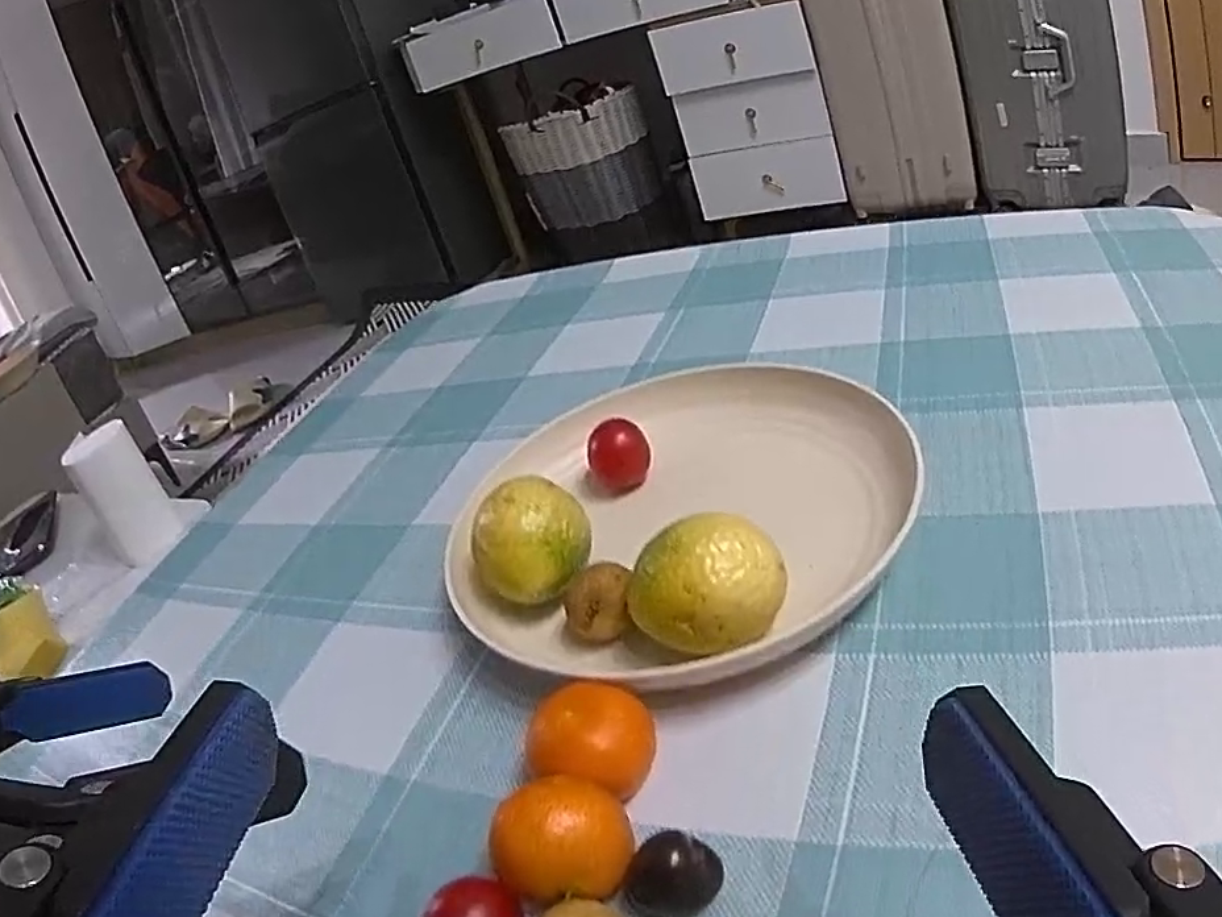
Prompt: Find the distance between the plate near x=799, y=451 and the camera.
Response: The distance from the camera to the plate near x=799, y=451 is 38 centimeters.

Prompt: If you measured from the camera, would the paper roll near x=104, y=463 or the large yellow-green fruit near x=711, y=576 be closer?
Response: Of the paper roll near x=104, y=463 and the large yellow-green fruit near x=711, y=576, the shallower in depth is the large yellow-green fruit.

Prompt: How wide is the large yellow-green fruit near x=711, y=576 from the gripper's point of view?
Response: The physical width of the large yellow-green fruit near x=711, y=576 comes out to 5 centimeters.

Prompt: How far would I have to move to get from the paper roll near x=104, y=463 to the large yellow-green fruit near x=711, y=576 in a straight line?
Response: The estimated distance from the large yellow-green fruit near x=711, y=576 to the paper roll near x=104, y=463 is 70 centimeters.

